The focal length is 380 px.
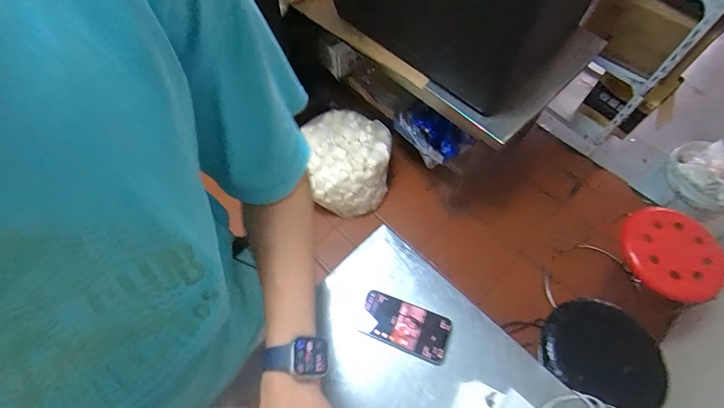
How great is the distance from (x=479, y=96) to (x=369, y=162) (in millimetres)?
444

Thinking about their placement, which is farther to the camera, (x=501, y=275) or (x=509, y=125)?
(x=501, y=275)

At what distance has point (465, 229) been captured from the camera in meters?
1.602

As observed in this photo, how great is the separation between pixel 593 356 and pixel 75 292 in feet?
3.481

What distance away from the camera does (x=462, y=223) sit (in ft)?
5.252

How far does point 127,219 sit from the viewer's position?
221 mm

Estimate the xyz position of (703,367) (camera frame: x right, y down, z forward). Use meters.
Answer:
(1.123, 0.537, 1.258)

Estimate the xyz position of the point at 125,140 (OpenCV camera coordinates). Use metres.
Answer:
(-0.127, -0.034, 0.205)

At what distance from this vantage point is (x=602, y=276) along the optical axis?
1504mm

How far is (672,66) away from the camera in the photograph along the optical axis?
4.562ft

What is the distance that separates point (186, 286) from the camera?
0.938ft

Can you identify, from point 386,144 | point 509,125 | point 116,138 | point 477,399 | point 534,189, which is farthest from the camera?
point 534,189

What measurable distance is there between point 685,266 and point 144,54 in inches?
54.80

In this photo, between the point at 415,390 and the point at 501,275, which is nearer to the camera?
the point at 415,390

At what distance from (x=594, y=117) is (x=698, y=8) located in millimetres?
692

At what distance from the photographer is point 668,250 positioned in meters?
1.098

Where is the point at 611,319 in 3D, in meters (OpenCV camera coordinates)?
(0.630, 0.290, 0.966)

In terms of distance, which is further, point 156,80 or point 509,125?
point 509,125

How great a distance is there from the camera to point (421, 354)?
0.576m

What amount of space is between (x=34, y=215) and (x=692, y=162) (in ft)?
6.844

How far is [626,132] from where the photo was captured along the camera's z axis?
1736 mm

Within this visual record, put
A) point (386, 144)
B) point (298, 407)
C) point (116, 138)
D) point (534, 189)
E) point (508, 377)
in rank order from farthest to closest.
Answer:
point (534, 189)
point (386, 144)
point (508, 377)
point (298, 407)
point (116, 138)

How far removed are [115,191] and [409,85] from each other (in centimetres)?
113.7
